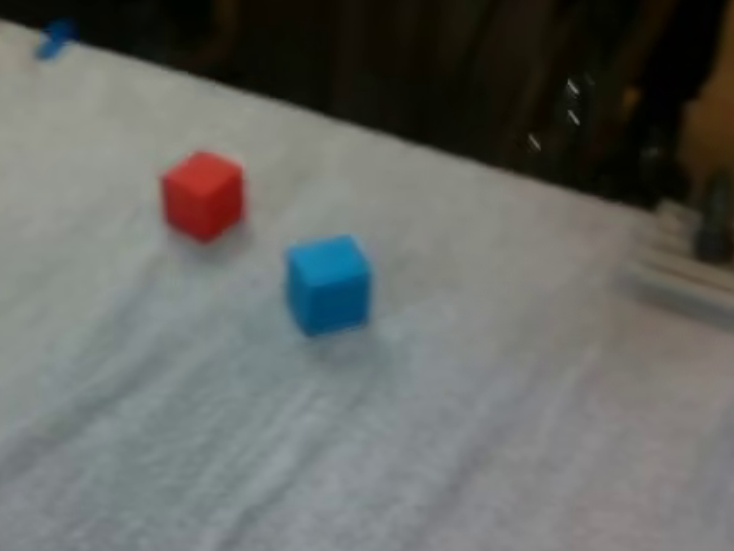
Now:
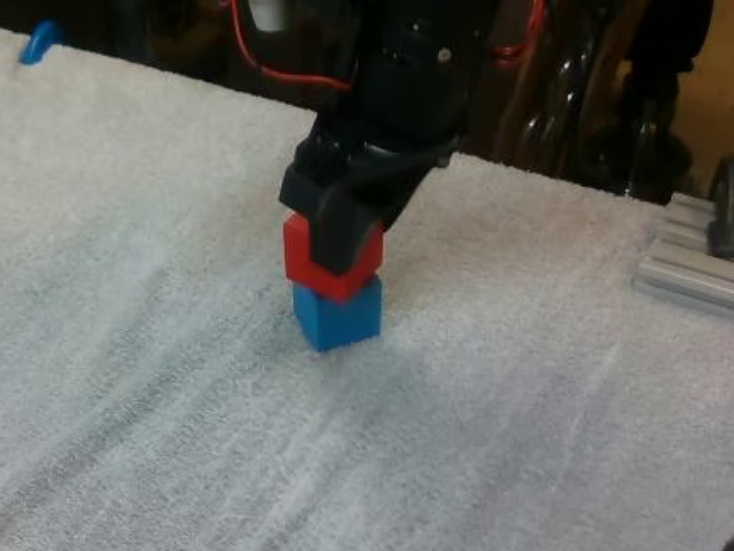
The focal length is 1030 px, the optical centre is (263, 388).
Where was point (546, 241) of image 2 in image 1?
[534, 243]
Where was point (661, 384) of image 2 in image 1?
[639, 379]
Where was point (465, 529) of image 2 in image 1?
[438, 508]
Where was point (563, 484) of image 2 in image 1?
[537, 469]
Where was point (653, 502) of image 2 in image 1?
[624, 489]
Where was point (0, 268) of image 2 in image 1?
[0, 250]
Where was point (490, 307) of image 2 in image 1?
[476, 303]
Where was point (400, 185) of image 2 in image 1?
moved
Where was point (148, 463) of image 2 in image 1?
[132, 436]
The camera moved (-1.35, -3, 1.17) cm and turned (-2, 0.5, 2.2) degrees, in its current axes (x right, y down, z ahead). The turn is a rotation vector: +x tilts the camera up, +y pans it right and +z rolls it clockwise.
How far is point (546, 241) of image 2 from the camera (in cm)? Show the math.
In image 1: (534, 243)
Lens distortion: small
Without the rotation = (534, 243) rotated by (2, -0.5, -2.2) degrees = (519, 196)
Parallax in y = 196 - 241 = -45 px
Pixels from centre = 196 - 388 = -192 px
Depth = (focal length × move down - pixels from centre × move ahead) / parallax = (1030 × (-3) - (-192) × 1.17) / (-45) = (-3090 - (-224.64)) / (-45) = -2865.36 / (-45) = 63.7 cm
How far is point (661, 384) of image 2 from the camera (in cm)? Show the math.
In image 1: (639, 379)
Lens distortion: small
Without the rotation = (639, 379) rotated by (2, -0.5, -2.2) degrees = (628, 329)
Parallax in y = 329 - 384 = -55 px
Pixels from centre = 329 - 388 = -59 px
Depth = (focal length × move down - pixels from centre × move ahead) / parallax = (1030 × (-3) - (-59) × 1.17) / (-55) = (-3090 - (-69.03)) / (-55) = -3020.97 / (-55) = 54.9 cm
